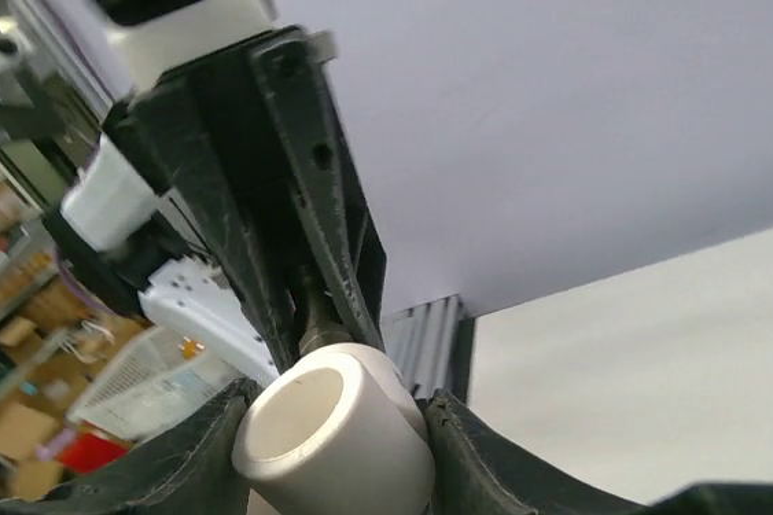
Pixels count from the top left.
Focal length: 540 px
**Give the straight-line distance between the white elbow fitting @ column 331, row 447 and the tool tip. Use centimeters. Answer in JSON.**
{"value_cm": 5}

